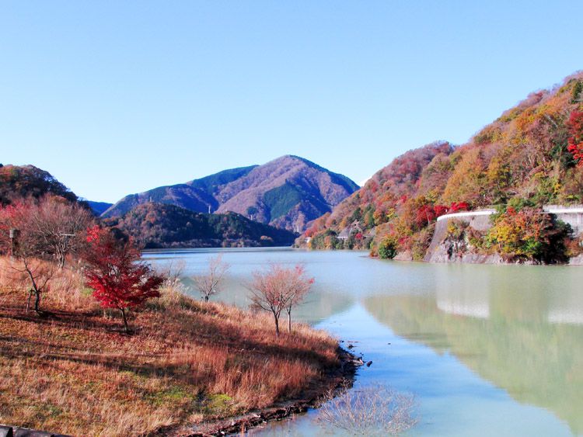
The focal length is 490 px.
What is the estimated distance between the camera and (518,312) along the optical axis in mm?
20469

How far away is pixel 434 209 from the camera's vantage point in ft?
221

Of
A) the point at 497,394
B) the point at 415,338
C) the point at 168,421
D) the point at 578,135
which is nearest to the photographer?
the point at 168,421

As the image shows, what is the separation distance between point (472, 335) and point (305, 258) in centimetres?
5560

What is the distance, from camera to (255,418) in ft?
28.5

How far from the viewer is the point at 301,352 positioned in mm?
12828

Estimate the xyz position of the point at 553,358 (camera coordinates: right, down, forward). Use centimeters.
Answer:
(712, 382, 1330)

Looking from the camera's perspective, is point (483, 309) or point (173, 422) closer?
point (173, 422)

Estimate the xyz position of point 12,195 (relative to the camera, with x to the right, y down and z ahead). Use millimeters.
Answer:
(-27619, -2234, 48562)

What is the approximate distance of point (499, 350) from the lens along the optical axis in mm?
14453

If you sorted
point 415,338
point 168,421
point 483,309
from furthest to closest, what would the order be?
point 483,309 → point 415,338 → point 168,421

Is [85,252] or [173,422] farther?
[85,252]

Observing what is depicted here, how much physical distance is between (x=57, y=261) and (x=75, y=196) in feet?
158

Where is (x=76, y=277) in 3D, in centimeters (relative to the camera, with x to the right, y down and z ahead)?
(-700, 192, 1595)

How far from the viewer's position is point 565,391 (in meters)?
10.6

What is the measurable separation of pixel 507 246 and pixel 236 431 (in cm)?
4470

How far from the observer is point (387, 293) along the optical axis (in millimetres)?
28109

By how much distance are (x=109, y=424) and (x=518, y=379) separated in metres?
9.24

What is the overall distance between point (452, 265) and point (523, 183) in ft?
42.9

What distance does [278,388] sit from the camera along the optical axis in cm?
996

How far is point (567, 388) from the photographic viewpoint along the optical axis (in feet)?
35.4

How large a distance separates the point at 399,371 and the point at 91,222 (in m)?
28.1

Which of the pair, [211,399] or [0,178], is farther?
[0,178]
